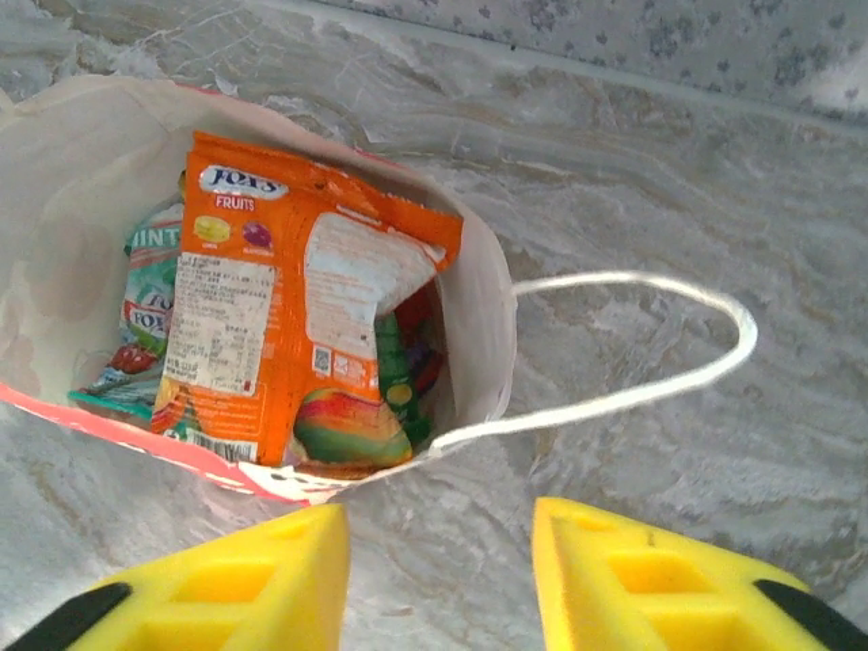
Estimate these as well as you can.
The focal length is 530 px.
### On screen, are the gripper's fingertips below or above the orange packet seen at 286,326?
The gripper's fingertips appear below the orange packet seen at 286,326 in the frame.

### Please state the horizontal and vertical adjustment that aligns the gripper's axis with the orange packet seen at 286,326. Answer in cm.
It's 6.7 centimetres left and 2.9 centimetres down in the gripper's frame.

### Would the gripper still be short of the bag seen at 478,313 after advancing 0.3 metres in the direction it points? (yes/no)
no

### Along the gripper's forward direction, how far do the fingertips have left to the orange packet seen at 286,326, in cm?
About 14.5 centimetres, forward only.

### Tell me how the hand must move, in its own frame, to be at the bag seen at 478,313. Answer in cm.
The hand-frame displacement from the fingertips to the bag seen at 478,313 is 1.8 centimetres right, 2.4 centimetres down and 14.7 centimetres forward.

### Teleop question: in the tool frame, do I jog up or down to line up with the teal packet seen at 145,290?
In gripper coordinates, the vertical direction toward the teal packet seen at 145,290 is down.

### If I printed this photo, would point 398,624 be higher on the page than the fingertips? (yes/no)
No.

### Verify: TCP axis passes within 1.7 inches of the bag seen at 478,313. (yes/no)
yes

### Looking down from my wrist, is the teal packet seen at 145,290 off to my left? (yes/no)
yes

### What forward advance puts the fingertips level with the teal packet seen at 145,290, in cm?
Looks like 20.1 centimetres.

